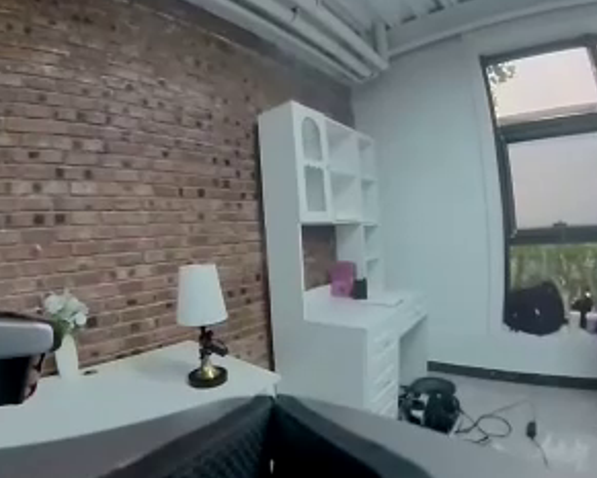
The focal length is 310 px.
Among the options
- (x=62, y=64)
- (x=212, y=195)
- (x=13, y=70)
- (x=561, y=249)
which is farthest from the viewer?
(x=561, y=249)

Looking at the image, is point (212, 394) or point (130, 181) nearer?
point (212, 394)

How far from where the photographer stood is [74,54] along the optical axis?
3.260ft

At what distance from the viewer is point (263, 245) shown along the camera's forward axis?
1.804 metres

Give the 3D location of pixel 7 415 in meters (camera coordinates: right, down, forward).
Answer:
(-0.839, 0.516, 0.605)

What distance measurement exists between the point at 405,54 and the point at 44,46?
2.581m

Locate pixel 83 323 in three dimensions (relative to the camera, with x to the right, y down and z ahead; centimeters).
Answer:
(-71.4, 28.1, 87.6)

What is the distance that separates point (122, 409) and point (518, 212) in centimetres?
279.5

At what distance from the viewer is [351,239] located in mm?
2182

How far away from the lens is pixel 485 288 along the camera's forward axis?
2.157 meters

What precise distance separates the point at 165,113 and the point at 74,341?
42.30 inches

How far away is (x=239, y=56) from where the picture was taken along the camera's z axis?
1708 millimetres

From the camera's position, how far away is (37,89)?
2.927 ft

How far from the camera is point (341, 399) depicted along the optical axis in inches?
57.24

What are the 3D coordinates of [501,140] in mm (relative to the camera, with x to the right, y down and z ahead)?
(1639, -791, 2240)

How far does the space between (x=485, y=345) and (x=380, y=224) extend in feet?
4.084

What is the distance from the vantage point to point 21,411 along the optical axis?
2.102ft

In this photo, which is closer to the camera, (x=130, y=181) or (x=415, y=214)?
(x=130, y=181)

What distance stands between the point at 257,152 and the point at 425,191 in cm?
139.4

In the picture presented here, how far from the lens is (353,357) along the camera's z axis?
1.400 metres

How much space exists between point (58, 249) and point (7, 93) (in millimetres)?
627

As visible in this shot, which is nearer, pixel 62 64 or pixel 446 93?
pixel 62 64

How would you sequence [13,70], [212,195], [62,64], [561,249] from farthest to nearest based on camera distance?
[561,249] > [212,195] > [62,64] > [13,70]
